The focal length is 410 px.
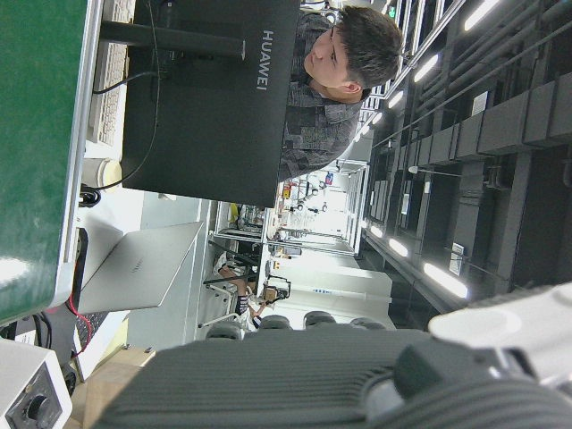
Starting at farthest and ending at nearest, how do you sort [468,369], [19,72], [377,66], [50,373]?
[377,66]
[50,373]
[19,72]
[468,369]

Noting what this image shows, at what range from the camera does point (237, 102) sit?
761 millimetres

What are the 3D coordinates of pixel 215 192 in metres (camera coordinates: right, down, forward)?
(-0.135, -0.047, 0.786)

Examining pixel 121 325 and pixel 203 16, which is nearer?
pixel 203 16

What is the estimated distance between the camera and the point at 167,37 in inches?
28.23

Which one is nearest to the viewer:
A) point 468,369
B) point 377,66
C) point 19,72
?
point 468,369

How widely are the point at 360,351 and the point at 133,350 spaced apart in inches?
40.98

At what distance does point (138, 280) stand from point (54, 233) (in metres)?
0.530

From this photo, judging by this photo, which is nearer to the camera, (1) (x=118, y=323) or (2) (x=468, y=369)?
(2) (x=468, y=369)

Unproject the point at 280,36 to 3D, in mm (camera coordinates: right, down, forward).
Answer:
(-13, -327, 747)

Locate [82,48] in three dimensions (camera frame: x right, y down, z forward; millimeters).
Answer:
(-165, -137, 334)

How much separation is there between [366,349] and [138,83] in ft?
2.657

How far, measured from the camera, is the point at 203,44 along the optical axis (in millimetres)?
714

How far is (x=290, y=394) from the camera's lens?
75 mm

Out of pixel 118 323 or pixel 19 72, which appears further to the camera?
pixel 118 323

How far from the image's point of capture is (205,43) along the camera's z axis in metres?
0.714

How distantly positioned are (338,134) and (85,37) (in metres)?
0.841

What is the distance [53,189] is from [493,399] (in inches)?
13.48

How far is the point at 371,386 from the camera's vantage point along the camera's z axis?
0.076 metres

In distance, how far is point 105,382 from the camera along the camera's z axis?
0.877 metres

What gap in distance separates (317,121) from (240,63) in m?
0.379

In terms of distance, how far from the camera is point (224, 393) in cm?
7.6

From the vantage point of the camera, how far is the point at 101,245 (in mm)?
885
